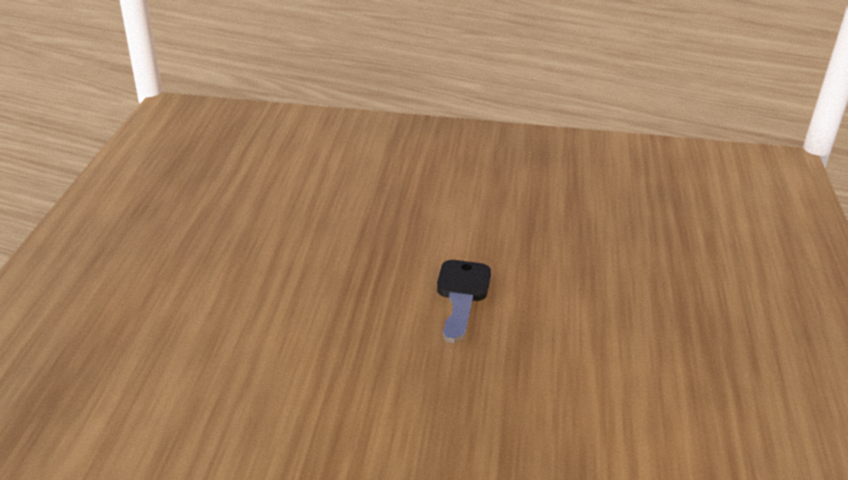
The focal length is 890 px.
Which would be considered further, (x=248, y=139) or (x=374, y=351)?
(x=248, y=139)

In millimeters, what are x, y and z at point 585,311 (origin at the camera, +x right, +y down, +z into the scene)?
(56, 25, 309)

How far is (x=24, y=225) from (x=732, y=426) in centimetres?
218.2

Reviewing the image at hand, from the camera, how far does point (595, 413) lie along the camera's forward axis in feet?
0.890

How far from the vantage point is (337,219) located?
1.149ft

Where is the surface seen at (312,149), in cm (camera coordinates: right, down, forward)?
(-4.9, -4.0, 39.2)

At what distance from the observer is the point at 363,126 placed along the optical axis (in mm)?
410

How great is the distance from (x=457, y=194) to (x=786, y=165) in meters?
0.147

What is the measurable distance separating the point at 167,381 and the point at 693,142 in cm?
25.4

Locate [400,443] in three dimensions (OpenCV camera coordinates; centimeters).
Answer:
(-0.7, 5.9, 26.0)

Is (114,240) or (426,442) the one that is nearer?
(426,442)

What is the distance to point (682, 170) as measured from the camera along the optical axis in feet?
1.263

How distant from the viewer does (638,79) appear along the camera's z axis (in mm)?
2884

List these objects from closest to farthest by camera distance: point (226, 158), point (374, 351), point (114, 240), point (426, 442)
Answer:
point (426, 442)
point (374, 351)
point (114, 240)
point (226, 158)

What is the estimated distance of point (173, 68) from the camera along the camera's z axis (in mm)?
2875

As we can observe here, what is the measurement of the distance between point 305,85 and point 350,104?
19.1 centimetres

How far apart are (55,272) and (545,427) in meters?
0.182

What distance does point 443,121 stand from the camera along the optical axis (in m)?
0.415

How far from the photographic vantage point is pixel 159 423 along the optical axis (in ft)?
0.868

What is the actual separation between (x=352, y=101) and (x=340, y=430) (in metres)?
2.511

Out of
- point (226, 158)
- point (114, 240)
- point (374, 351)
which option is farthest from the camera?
point (226, 158)

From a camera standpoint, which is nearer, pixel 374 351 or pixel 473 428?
pixel 473 428

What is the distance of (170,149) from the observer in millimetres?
390
